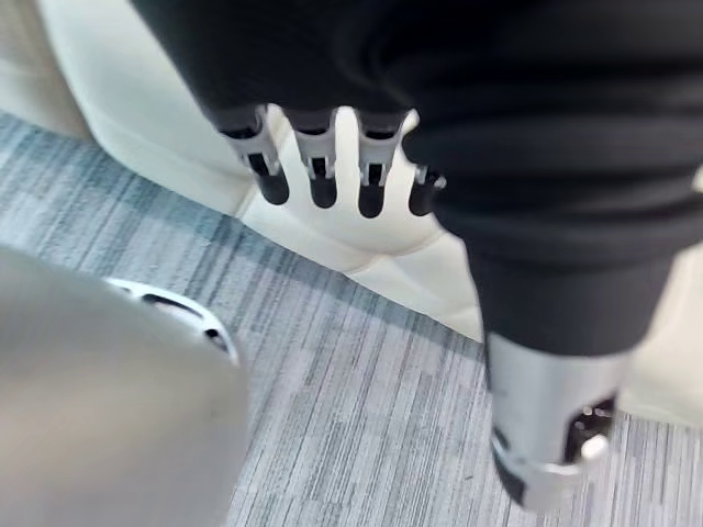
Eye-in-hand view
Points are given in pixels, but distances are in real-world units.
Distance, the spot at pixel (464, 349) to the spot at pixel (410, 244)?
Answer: 465 millimetres
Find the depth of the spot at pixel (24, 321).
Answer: 141 millimetres
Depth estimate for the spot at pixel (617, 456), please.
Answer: 944 millimetres
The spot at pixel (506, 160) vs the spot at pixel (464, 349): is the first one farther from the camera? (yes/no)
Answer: No
